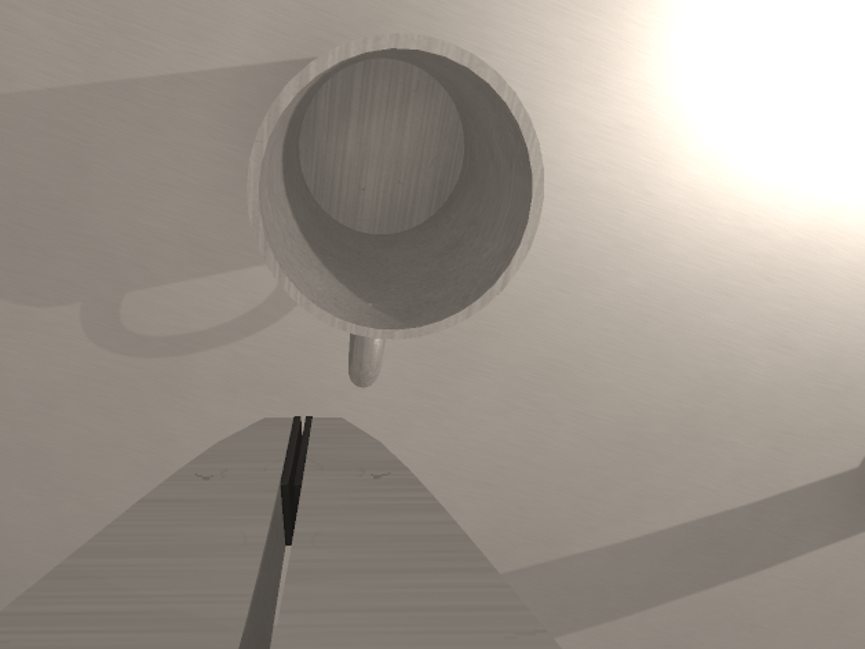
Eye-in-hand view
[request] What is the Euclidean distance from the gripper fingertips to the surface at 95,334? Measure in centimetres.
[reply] 22.5 centimetres.
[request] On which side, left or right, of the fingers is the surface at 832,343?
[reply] Right.
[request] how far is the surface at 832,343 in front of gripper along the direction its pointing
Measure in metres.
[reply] 0.183 metres.
